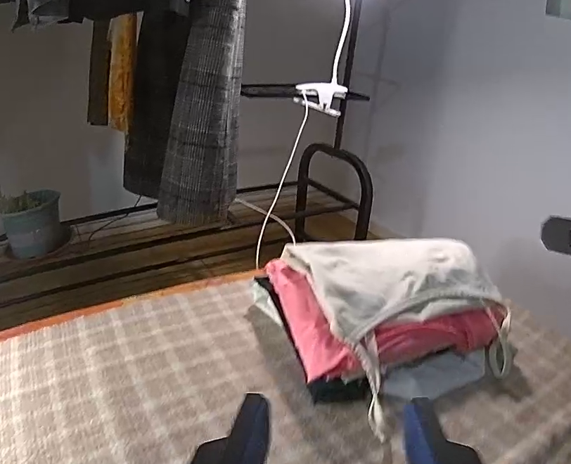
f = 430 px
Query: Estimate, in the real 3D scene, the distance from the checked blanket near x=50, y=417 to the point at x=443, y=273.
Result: 46.2 cm
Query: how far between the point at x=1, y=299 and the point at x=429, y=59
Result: 148.4 cm
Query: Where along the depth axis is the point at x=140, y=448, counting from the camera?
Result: 33.4 cm
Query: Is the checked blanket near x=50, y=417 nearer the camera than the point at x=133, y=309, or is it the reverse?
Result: The checked blanket near x=50, y=417
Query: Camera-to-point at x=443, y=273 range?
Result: 48.5 cm
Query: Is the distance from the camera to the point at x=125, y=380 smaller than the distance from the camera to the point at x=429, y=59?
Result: Yes
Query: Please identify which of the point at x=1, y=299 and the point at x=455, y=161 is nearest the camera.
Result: The point at x=1, y=299
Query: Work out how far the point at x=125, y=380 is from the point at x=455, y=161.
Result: 116.5 cm
